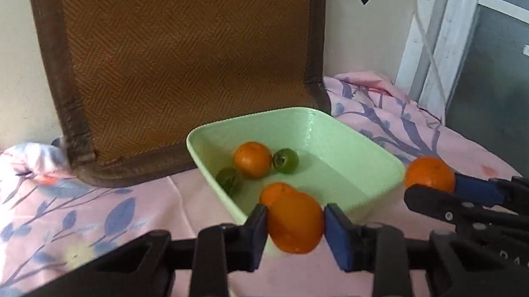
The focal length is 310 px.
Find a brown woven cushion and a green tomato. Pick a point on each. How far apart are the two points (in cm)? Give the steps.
Brown woven cushion: at (177, 2), depth ≈ 31.0 cm
Green tomato: at (284, 161), depth ≈ 31.9 cm
Offset in the image plane ≈ 21.5 cm
Depth offset = 31.9 − 31.0 = 0.9 cm
Distance = √(offset in the image plane² + depth offset²) = √(21.5² + 0.9²) = 21.5 cm
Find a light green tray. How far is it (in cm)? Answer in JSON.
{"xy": [343, 169], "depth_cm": 34.6}
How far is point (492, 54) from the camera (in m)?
0.48
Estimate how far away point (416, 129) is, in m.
0.46
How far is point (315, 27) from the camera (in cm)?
43.1
